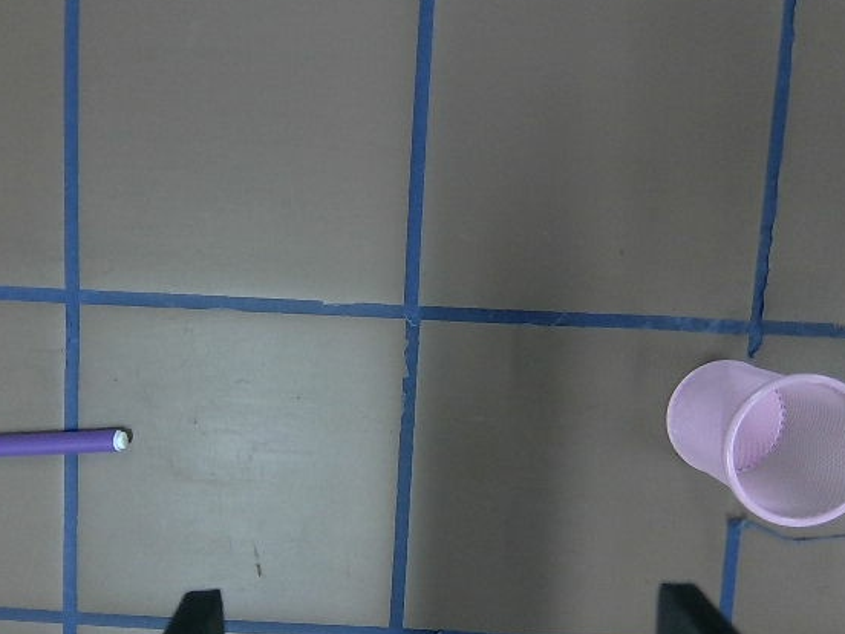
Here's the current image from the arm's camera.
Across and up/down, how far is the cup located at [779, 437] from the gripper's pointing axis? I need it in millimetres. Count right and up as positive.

269, -42

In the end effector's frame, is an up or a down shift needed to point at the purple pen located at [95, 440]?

down

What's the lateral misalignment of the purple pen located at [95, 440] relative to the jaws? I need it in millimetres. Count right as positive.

-213

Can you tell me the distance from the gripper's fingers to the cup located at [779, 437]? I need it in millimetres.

432

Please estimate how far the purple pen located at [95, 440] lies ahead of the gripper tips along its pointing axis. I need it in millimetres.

336

